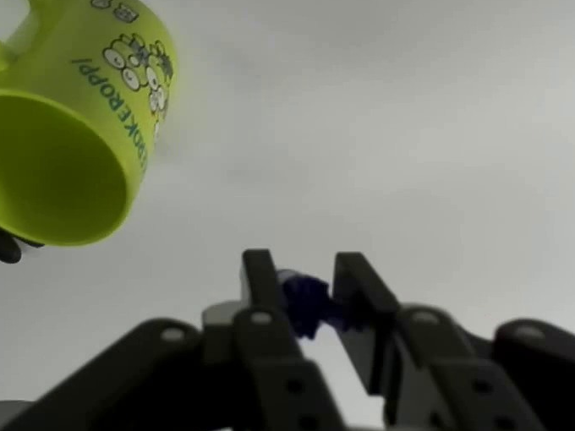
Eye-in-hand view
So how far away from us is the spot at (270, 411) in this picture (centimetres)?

Roughly 9.2 centimetres.

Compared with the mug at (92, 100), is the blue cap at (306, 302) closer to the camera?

Yep.

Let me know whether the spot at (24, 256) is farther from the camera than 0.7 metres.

Nope.

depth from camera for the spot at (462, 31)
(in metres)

The camera is 0.309 metres from the spot at (462, 31).

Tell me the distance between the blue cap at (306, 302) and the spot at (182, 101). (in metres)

Best guess: 0.213 metres.

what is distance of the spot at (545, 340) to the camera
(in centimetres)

I'd say 12.5 centimetres.

